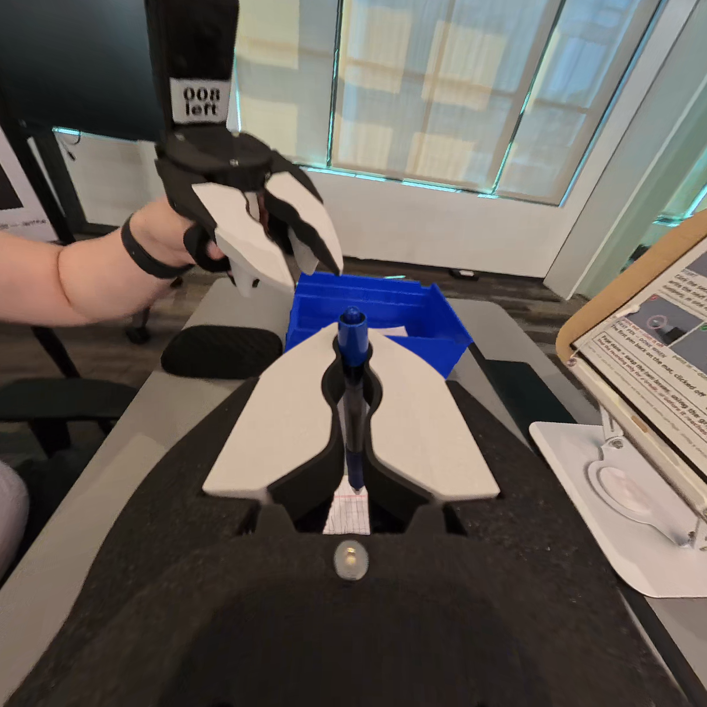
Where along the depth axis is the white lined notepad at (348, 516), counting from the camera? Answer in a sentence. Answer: The range from the camera to the white lined notepad at (348, 516) is 330 millimetres.
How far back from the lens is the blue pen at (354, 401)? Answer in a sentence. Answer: The distance between the camera and the blue pen at (354, 401) comes out to 128 millimetres.
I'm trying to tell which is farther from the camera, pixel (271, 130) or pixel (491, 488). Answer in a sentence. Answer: Between pixel (491, 488) and pixel (271, 130), the one that lies farther from the camera is pixel (271, 130).
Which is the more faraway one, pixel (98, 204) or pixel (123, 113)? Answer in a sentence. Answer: Depth comparison of pixel (98, 204) and pixel (123, 113): the farther is pixel (98, 204).
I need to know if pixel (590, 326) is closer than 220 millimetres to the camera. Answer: no
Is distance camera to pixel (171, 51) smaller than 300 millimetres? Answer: yes
